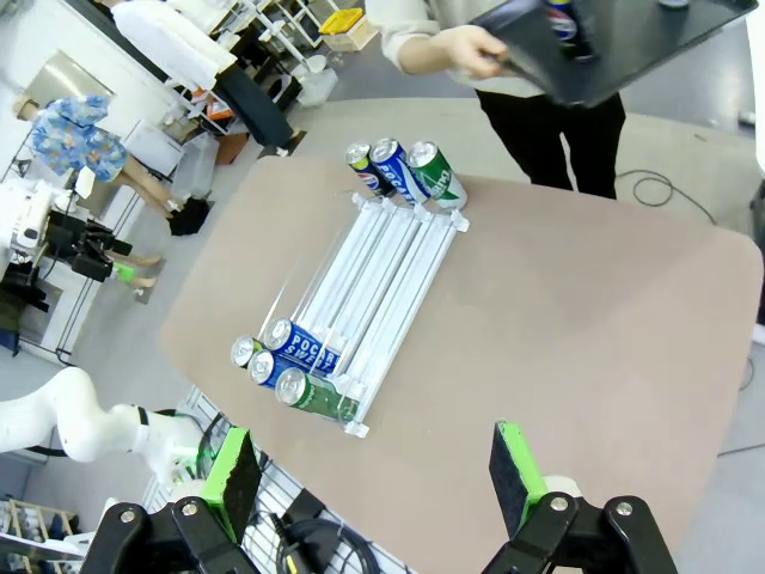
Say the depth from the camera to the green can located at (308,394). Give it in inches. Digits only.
21.8
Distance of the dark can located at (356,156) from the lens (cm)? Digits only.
73.0
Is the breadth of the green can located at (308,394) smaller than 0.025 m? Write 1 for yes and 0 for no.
0
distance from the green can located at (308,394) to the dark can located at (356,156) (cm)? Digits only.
41.3
